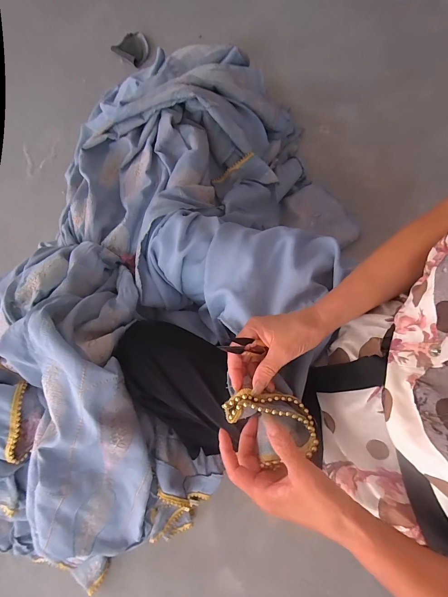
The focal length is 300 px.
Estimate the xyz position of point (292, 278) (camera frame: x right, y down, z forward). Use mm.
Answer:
(94, -27, 409)

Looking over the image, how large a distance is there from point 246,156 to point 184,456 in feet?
2.18

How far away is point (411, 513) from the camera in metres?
0.31

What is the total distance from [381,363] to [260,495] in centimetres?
17.7

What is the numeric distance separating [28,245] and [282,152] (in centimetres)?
85.9

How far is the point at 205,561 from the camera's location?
62.6 cm

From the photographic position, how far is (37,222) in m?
0.95

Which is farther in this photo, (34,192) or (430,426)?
(34,192)

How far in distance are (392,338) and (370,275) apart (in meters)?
0.08

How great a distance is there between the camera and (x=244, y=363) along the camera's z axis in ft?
1.17

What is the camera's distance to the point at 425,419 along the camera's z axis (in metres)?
0.23

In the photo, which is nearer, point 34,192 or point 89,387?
point 89,387

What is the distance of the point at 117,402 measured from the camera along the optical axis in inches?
16.71

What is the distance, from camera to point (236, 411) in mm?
316

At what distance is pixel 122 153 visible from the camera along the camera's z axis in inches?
25.62

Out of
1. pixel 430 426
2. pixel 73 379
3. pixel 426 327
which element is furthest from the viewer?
pixel 73 379

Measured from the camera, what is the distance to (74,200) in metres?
0.59

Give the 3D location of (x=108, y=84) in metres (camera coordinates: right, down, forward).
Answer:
(-0.456, -0.845, 1.171)

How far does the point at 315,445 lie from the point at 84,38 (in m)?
1.49

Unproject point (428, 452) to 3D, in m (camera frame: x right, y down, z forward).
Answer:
(0.148, 0.111, 0.216)

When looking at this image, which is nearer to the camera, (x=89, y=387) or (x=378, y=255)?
(x=378, y=255)

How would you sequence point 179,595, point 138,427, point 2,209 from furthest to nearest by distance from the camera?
point 2,209 → point 179,595 → point 138,427

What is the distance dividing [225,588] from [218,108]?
102.5 centimetres
